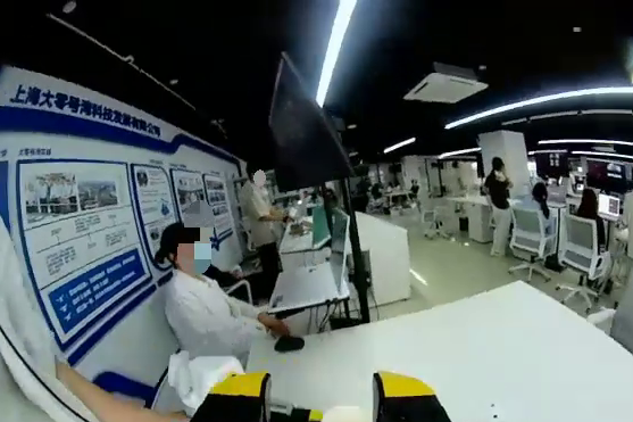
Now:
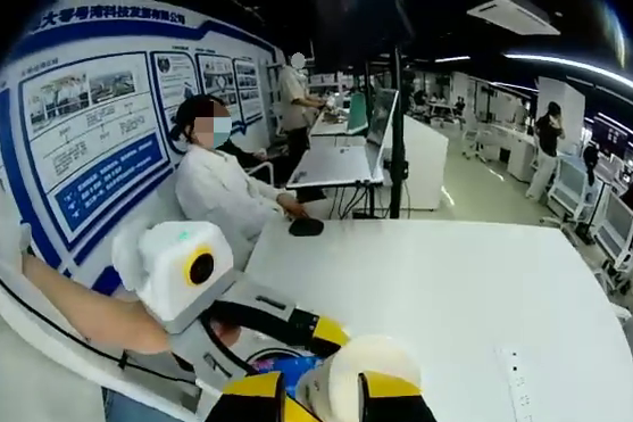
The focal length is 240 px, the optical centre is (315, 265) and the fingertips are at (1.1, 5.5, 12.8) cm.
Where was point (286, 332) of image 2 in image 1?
out of view
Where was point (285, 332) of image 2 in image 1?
out of view
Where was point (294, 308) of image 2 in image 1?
[293, 407]
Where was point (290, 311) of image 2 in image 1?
[290, 409]
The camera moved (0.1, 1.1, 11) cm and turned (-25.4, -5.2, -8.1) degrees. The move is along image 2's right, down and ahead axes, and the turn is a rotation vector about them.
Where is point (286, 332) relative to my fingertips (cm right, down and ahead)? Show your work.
In image 1: out of view, so can't triangulate
Depth ≈ 18.4 cm
Right of the camera ≈ -2.3 cm
Down from the camera ≈ 5.3 cm
From the fingertips = (right, down, depth) - fingertips = (-2.3, 5.3, 18.4) - (1.1, 5.5, 12.8) = (-3.4, -0.2, 5.6) cm
Would the fingertips close on that exact spot? no
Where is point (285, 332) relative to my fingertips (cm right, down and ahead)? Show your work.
In image 1: out of view, so can't triangulate
Depth ≈ 18.5 cm
Right of the camera ≈ -2.4 cm
Down from the camera ≈ 5.4 cm
From the fingertips = (right, down, depth) - fingertips = (-2.4, 5.4, 18.5) - (1.1, 5.5, 12.8) = (-3.5, -0.1, 5.7) cm
Would the fingertips close on that exact spot? no
